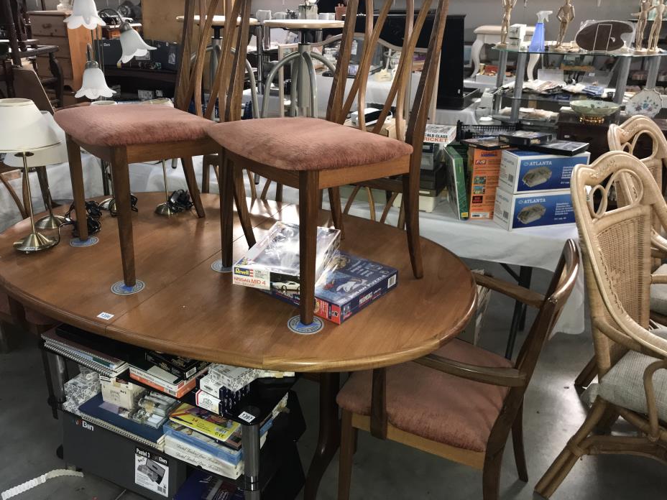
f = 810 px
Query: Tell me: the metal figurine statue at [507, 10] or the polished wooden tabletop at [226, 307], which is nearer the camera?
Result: The polished wooden tabletop.
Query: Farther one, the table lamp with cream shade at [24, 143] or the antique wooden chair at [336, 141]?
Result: I think the table lamp with cream shade.
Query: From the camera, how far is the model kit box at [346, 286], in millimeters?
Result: Depth: 2088 millimeters.
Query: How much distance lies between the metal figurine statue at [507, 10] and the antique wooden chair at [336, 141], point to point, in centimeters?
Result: Approximately 199.1 centimeters.
